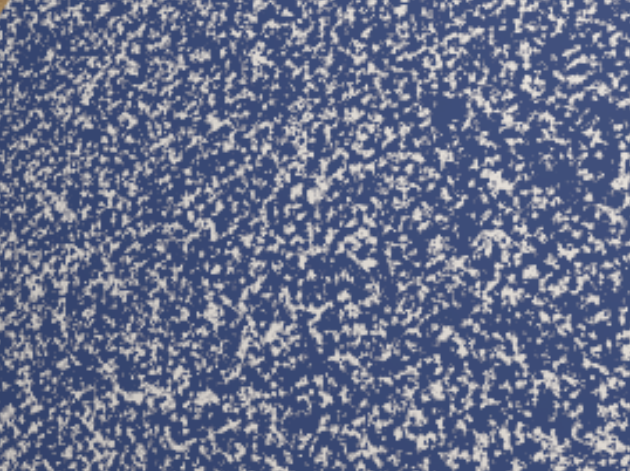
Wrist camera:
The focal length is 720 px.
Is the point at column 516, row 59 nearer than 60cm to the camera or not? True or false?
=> True.
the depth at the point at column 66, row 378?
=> About 39.4cm.
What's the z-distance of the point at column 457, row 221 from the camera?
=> About 31.8cm.
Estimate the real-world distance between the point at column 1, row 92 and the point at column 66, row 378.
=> About 17.2cm.
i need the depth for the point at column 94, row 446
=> About 38.2cm.
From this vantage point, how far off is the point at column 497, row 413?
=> About 30.2cm.
